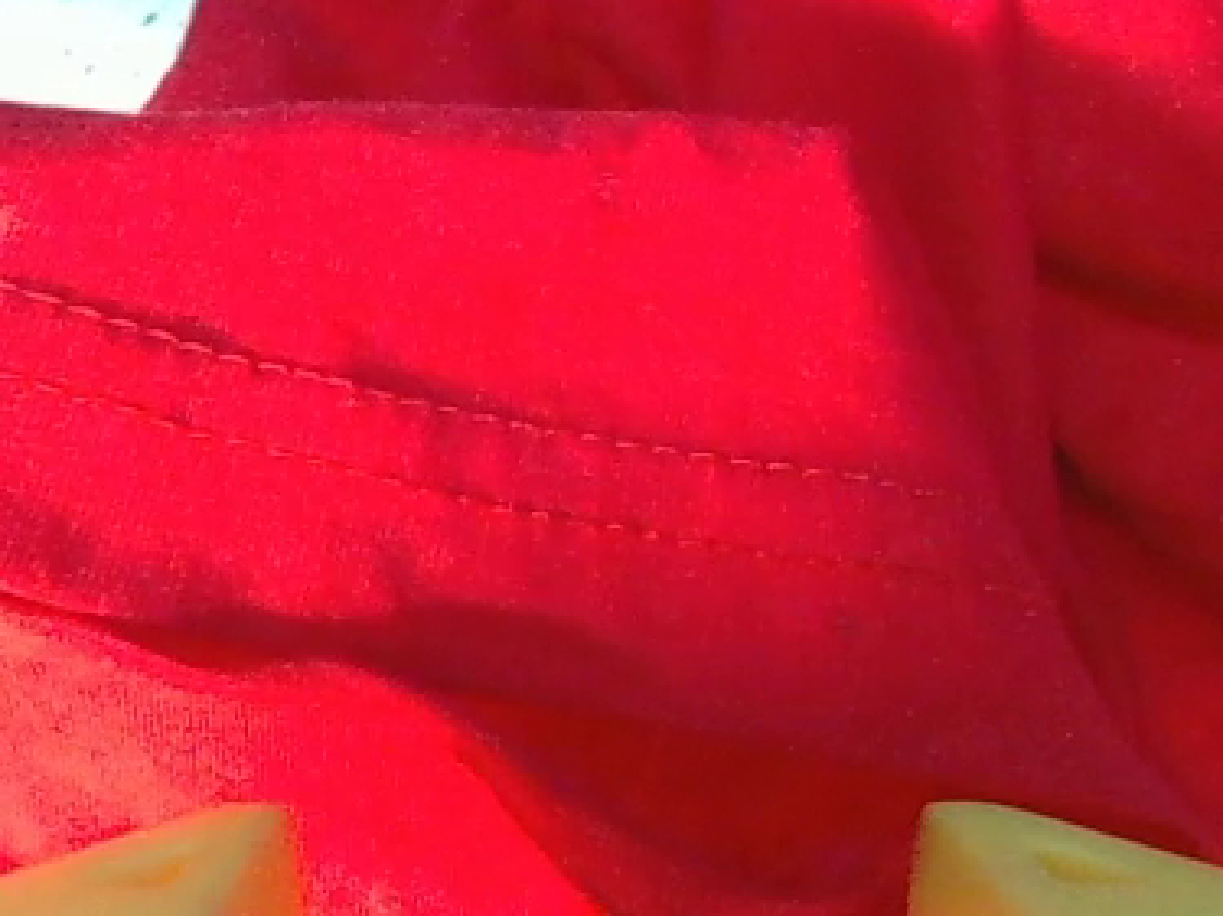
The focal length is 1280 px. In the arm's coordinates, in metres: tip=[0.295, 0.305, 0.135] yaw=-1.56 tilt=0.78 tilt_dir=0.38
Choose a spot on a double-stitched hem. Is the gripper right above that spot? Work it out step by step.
Double-stitched hem: pixel (350, 383)
Going straight down, the gripper lands at: (860, 789)
Error right in the picture ~ -0.016 m
Error up in the picture ~ 0.035 m
Picture right, in the arm's axes = (cos(yaw), sin(yaw)) = (cos(-1.56), sin(-1.56)) = (0.011, -1.000)
Picture up, in the arm's axes = (-sin(yaw), cos(yaw)) = (1.000, 0.011)
Move = error right * picture right + error up * picture up = -0.016 * (0.011, -1.000) + 0.035 * (1.000, 0.011) = (0.035, 0.016) m
Target = tip + move = (0.295, 0.305) + (0.035, 0.016) = (0.330, 0.321) m
Length of the move = sqrt(0.035**2 + 0.016**2) = 0.038 m
Lined up (within 0.02 m)? 0.038 >= 0.02, so no
